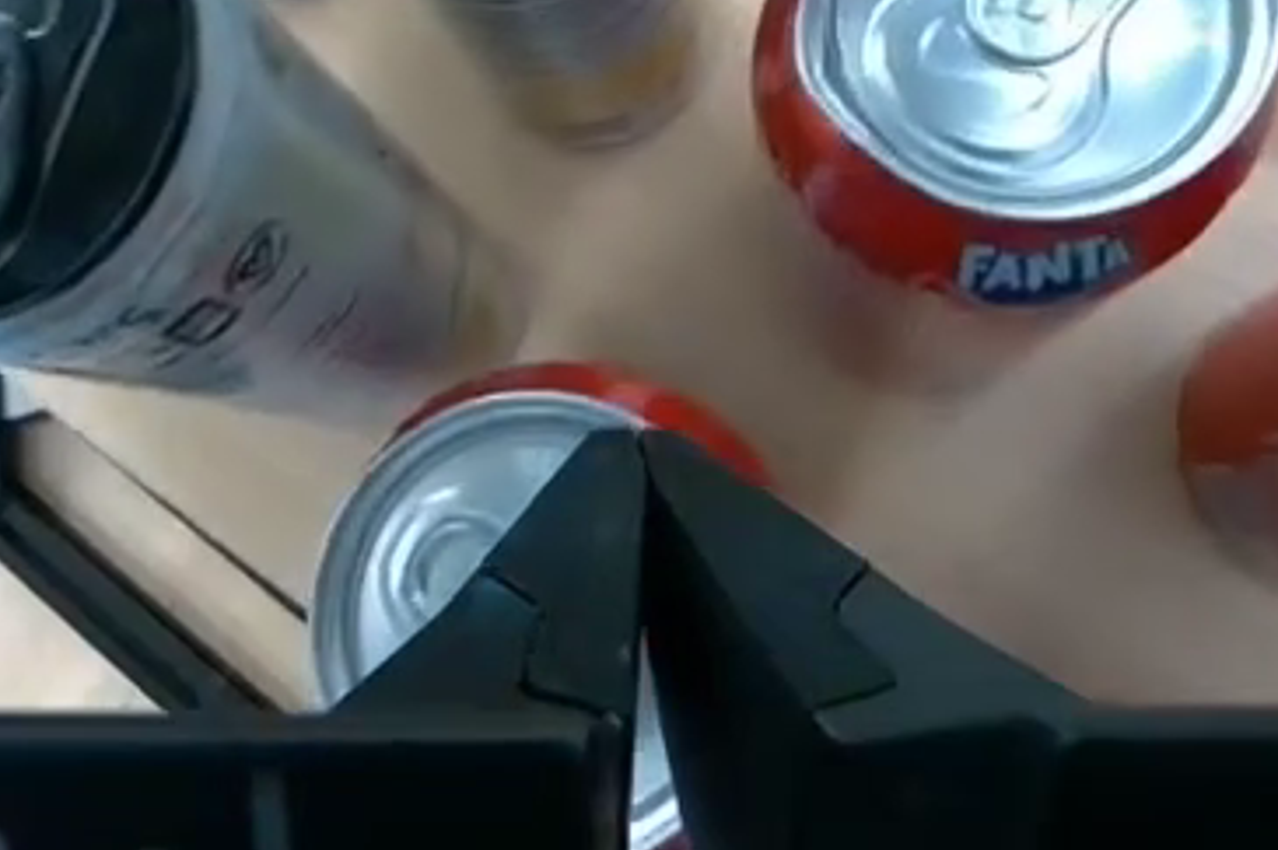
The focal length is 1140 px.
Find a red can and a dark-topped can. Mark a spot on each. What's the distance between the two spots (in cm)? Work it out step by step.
Red can: at (1027, 1), depth ~ 13.2 cm
Dark-topped can: at (85, 183), depth ~ 11.6 cm
Offset in the image plane ~ 10.6 cm
Depth offset = 13.2 - 11.6 = 1.6 cm
Straight-line distance = sqrt(offset in the image plane**2 + depth offset**2) = sqrt(10.6**2 + 1.6**2) = 10.7 cm
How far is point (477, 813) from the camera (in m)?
0.035
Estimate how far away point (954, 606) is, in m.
0.234
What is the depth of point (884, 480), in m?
0.241
